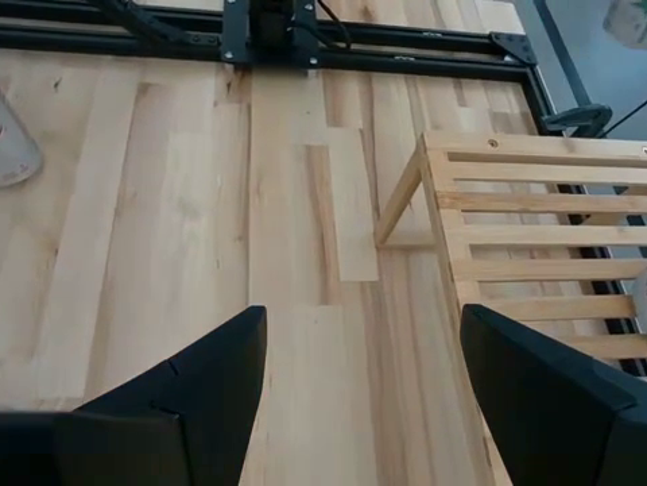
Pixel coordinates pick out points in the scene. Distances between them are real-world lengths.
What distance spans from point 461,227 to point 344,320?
0.579ft

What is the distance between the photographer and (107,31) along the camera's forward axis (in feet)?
1.816

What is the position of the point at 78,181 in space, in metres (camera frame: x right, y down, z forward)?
(-0.259, -0.065, 0.464)

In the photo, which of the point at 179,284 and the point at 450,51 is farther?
the point at 450,51

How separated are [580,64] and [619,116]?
33.6cm

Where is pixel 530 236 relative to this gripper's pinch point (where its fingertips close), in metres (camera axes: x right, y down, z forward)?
(0.133, -0.023, 0.194)

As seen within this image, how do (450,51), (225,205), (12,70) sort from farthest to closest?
1. (450,51)
2. (12,70)
3. (225,205)

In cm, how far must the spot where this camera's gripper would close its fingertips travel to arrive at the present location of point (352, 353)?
32.3

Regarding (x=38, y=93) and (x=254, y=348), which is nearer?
(x=254, y=348)

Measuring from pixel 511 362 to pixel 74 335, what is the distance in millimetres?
410

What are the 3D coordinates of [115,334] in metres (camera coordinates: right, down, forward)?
(-0.190, 0.083, 0.398)

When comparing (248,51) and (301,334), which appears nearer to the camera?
(301,334)

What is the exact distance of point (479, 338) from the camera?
0.096m

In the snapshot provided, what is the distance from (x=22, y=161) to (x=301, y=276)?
0.981 feet

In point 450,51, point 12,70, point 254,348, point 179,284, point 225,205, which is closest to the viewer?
point 254,348

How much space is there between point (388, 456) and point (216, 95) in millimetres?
447

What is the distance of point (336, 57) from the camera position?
1.907 ft

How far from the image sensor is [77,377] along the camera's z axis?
378 millimetres

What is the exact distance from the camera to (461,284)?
0.280 metres

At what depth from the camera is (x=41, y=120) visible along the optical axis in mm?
492

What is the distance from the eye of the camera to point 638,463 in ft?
0.174

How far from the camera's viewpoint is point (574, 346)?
0.272 m

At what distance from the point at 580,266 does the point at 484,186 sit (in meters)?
0.085

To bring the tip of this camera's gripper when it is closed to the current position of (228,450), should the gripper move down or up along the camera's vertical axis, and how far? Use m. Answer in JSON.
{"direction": "down", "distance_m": 0.018}

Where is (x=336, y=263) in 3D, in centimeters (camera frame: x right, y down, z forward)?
(1.4, 2.2, 46.1)

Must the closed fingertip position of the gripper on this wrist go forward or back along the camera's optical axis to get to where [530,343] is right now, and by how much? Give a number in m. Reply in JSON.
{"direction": "back", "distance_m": 0.029}

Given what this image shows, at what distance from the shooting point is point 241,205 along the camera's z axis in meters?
0.477
